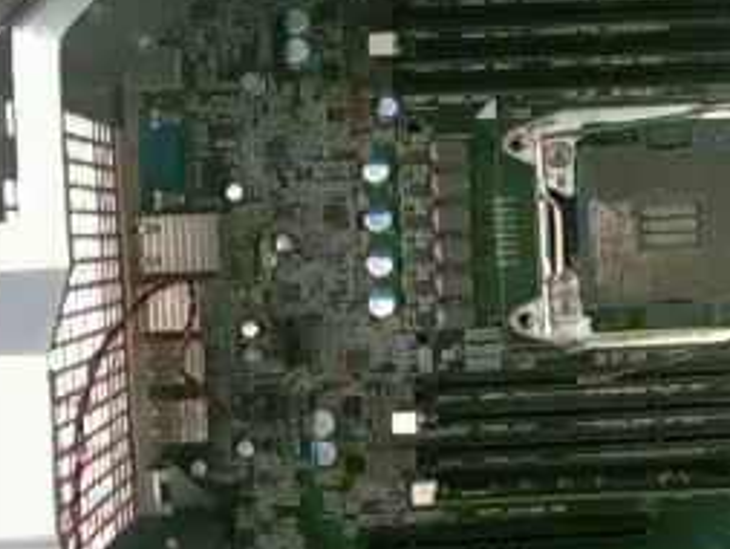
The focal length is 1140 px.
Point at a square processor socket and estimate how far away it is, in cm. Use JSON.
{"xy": [670, 192], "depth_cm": 35.8}
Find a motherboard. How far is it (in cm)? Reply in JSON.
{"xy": [656, 273], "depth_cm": 35.8}
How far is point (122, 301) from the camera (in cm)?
32.0
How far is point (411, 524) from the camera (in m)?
0.360
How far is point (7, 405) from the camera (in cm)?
20.7
